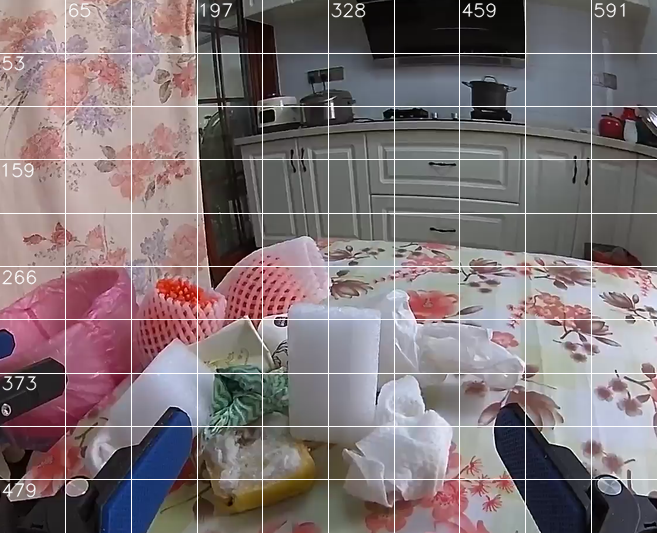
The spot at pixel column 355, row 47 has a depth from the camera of 200.9 cm.
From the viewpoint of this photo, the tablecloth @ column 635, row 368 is 23.5 cm away.
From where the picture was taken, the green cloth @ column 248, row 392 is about 21.3 cm away.
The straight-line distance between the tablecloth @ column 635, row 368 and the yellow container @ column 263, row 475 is 32.8 cm.
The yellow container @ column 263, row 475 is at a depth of 17.9 cm.
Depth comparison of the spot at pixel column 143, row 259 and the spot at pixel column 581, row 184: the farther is the spot at pixel column 581, row 184.
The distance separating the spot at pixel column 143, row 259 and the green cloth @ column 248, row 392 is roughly 55.9 cm.
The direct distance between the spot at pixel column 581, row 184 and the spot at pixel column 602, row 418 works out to 154.6 cm.
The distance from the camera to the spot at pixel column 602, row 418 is 19.7 cm.
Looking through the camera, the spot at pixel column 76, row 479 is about 5.9 cm away.
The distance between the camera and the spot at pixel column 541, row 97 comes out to 164.8 cm.
